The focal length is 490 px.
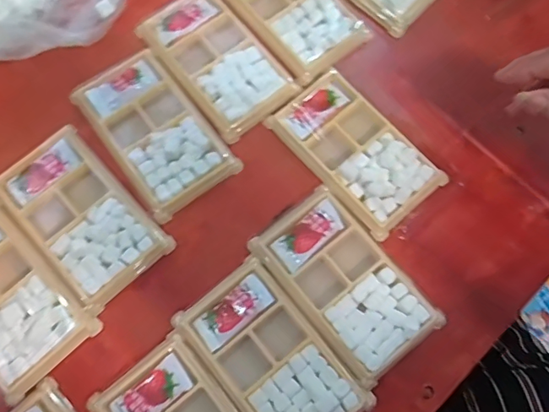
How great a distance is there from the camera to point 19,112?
16.30 inches

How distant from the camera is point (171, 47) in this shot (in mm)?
420

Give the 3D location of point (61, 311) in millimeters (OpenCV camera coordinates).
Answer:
(-156, 77, 356)

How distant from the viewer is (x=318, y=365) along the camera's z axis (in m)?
0.350

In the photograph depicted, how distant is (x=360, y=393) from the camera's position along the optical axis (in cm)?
34.5

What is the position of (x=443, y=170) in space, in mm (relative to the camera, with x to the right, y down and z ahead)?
(140, -29, 403)

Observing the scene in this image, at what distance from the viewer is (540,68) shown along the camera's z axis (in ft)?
1.056

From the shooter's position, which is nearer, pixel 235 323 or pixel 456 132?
pixel 235 323

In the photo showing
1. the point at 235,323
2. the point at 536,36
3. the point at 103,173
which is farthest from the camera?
the point at 536,36

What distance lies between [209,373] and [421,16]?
1.169 ft

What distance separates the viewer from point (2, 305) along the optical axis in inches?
13.99

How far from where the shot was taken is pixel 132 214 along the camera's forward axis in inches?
14.94

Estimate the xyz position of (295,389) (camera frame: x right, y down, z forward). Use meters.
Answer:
(0.015, 0.130, 0.345)

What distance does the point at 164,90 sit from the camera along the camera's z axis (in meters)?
0.409

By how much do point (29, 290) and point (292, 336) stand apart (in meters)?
0.198

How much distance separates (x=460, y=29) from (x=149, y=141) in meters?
0.296

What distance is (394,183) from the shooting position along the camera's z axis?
390mm

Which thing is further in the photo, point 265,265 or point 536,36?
point 536,36

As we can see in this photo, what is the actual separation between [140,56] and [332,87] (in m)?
0.166

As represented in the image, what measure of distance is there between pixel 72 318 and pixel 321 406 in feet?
0.623

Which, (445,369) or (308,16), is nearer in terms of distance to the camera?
(445,369)

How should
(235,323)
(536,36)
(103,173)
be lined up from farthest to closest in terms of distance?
(536,36)
(103,173)
(235,323)

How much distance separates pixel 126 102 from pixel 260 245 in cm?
16.4
